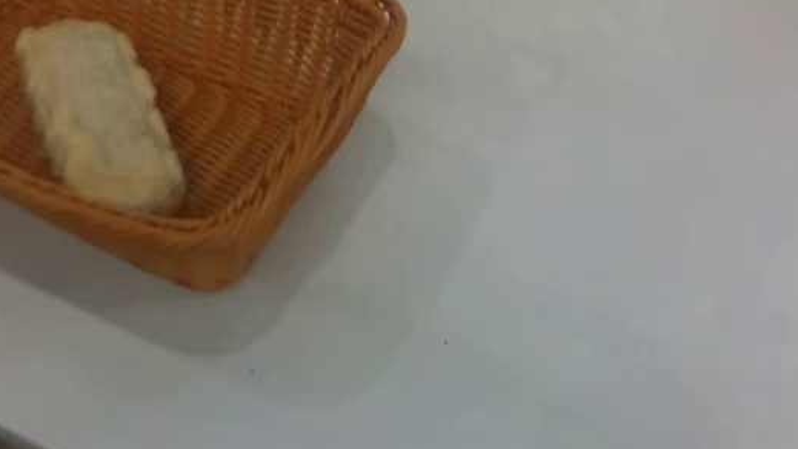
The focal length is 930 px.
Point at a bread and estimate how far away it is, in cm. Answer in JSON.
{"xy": [100, 114], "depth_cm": 48.1}
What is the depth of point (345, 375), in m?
0.474
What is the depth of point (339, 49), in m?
0.511
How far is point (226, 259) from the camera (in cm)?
44.7
